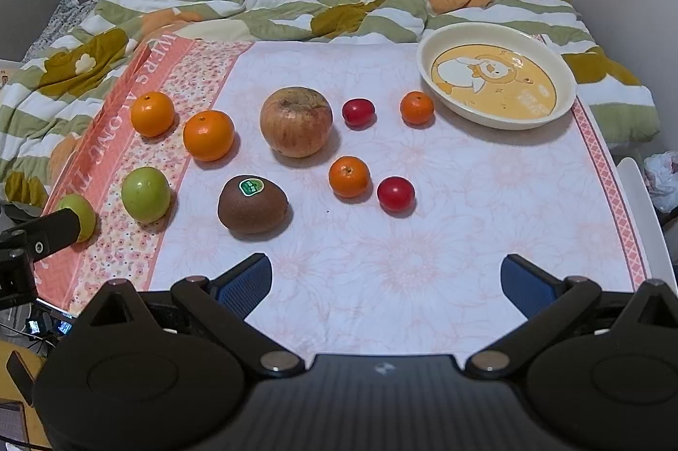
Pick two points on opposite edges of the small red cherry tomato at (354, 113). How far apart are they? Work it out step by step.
Real size: about 3.4 cm
Endpoints: (342, 113), (374, 113)
Apparent size = 374 - 342 = 32 px
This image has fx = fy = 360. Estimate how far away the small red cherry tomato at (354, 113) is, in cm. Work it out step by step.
Depth = focal length * real size / apparent size = 360 * 3.4 / 32 = 38.2 cm
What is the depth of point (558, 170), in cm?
35.2
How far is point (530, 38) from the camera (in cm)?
44.8
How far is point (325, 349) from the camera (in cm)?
24.8
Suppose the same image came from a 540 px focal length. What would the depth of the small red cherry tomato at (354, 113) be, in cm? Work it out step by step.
Depth = focal length * real size / apparent size = 540 * 3.4 / 32 = 57.4 cm
